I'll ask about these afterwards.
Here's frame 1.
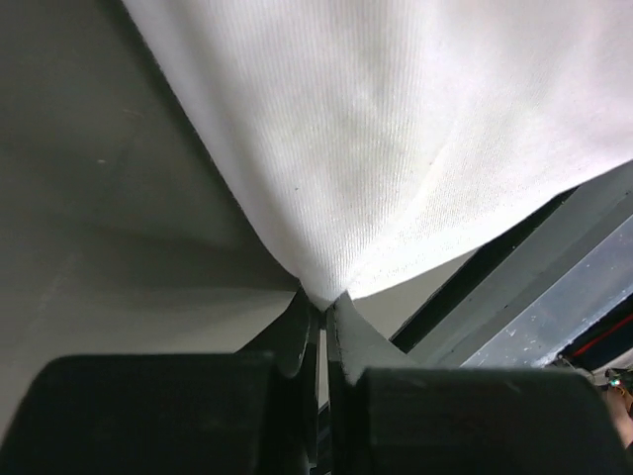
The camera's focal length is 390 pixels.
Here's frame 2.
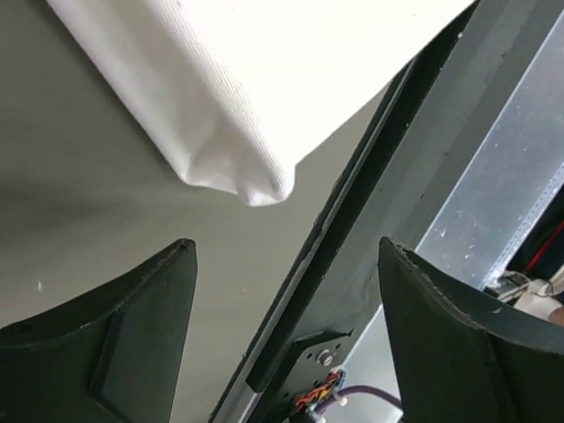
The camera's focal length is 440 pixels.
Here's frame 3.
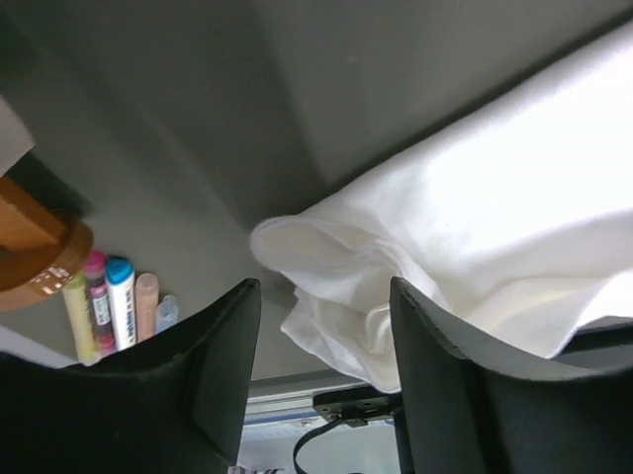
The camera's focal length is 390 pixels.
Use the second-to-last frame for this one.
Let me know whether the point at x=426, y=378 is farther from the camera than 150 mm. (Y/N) N
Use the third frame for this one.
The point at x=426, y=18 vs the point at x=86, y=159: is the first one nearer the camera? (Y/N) Y
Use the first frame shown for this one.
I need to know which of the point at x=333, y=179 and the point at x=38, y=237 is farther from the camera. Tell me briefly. The farther one is the point at x=333, y=179.
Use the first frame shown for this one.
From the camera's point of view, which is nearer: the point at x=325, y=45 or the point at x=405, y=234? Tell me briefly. I'd say the point at x=325, y=45.
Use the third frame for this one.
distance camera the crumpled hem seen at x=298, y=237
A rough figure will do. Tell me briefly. Around 168 mm.
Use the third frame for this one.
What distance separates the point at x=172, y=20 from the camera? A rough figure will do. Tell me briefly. The point at x=172, y=20 sits about 108 mm away.
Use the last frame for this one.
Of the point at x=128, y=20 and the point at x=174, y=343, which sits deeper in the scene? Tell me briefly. I'd go with the point at x=128, y=20.
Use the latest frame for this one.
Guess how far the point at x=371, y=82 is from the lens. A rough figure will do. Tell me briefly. Roughly 124 mm.
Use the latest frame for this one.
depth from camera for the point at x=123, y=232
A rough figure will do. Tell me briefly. About 175 mm from the camera.
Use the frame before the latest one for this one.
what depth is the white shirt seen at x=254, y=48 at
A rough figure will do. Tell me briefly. Approximately 113 mm.
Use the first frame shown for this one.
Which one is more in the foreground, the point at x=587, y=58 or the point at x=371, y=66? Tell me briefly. Pretty sure it's the point at x=371, y=66.
